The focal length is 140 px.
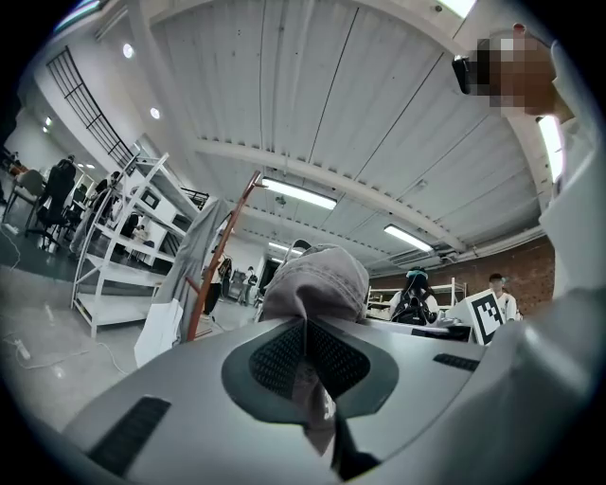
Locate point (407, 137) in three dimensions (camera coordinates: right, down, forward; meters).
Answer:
(1.136, -1.145, 1.143)

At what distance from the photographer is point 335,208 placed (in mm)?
2742

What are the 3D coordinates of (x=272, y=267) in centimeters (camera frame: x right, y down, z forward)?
(-107.4, 86.6, 480.4)

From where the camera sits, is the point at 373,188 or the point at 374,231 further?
the point at 374,231

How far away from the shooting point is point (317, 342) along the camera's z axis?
3.56 inches

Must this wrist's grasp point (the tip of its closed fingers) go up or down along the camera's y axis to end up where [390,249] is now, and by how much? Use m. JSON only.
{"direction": "down", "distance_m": 0.146}

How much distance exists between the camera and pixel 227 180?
9.072 feet

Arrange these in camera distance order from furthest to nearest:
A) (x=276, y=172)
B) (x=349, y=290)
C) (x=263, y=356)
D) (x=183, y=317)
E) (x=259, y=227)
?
(x=259, y=227) > (x=276, y=172) > (x=183, y=317) > (x=349, y=290) > (x=263, y=356)

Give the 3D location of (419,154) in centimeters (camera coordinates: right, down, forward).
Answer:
(138.0, -104.1, 125.5)

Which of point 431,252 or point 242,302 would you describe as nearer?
point 431,252

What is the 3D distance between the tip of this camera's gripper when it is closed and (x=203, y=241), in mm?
639

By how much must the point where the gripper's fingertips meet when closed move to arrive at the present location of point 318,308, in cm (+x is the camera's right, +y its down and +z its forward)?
(0.4, 0.0, 0.0)

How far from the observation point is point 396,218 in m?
2.43

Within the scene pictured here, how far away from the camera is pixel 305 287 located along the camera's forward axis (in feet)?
0.36

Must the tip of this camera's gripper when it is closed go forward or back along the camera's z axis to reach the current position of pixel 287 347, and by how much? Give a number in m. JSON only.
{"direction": "back", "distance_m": 0.028}

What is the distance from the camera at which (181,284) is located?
0.47 metres

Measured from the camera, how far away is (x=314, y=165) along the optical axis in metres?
1.94

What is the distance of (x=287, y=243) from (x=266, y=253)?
0.82 meters

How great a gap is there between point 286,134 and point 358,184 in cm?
123.8

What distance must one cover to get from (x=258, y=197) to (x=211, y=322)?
3.01 meters

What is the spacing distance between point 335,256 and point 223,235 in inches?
25.11

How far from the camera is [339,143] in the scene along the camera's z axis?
4.975 ft

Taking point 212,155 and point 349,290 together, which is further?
point 212,155

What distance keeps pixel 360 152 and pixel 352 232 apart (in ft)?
7.05

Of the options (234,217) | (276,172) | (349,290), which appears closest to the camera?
(349,290)

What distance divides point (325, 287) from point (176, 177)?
178.98 inches

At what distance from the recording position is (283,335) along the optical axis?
0.260 feet
